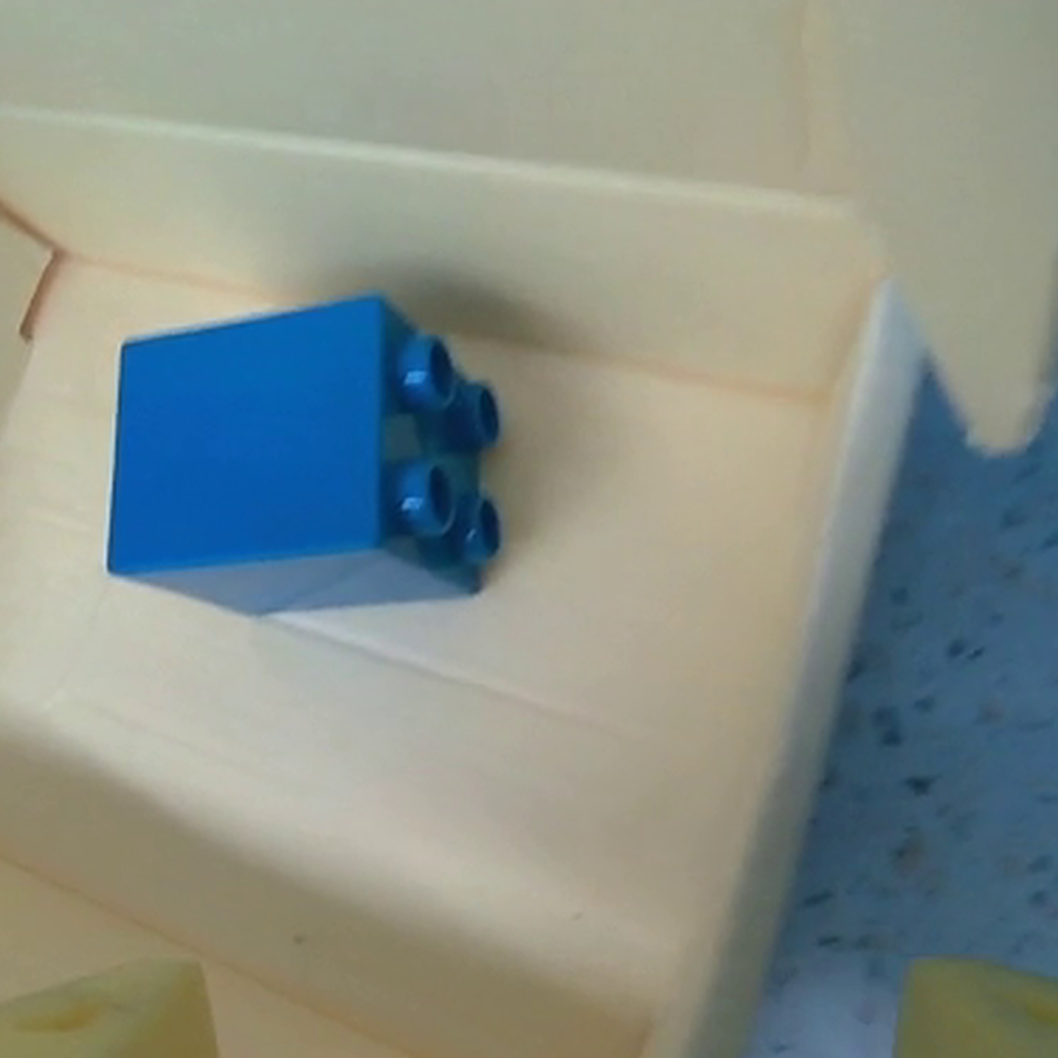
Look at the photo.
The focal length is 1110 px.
Query: How wide does the blue cube measure?
Result: 2.0 inches
Query: How far from the camera would you say the blue cube is?
Result: 5.2 inches
Query: Tell me the distance from the viewpoint to the paper box.
Result: 4.3 inches
